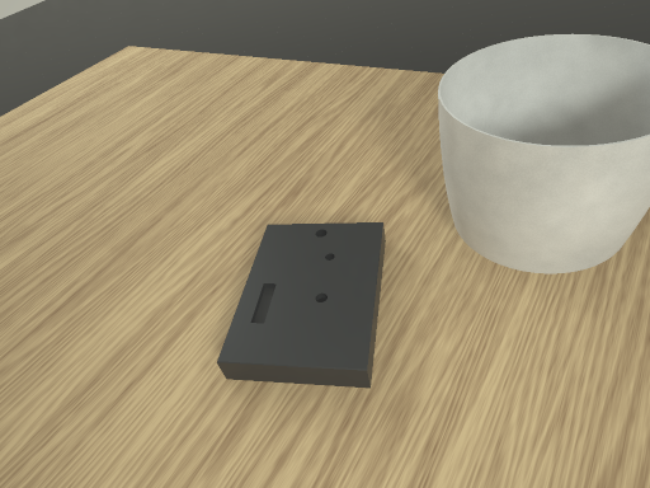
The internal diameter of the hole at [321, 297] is 7 mm.
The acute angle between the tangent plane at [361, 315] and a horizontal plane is 0°.
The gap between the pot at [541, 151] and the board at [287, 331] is 45 mm.
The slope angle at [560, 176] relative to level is 88°.
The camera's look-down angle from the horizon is 43°.
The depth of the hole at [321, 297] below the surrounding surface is 4 mm.
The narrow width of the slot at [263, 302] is 8 mm.
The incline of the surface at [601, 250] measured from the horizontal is 80°.
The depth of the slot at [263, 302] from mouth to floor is 4 mm.
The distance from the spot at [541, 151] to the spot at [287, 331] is 160 mm.
